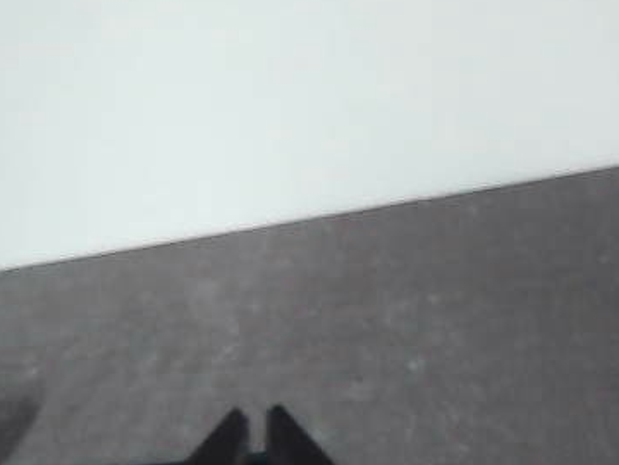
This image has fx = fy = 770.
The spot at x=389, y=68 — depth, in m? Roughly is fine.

0.73 meters

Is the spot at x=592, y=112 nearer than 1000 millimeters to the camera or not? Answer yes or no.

yes

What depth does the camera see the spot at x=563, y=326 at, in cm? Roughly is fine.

55 centimeters

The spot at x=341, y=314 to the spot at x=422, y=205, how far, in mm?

191 millimeters

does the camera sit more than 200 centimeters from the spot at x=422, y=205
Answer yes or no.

no

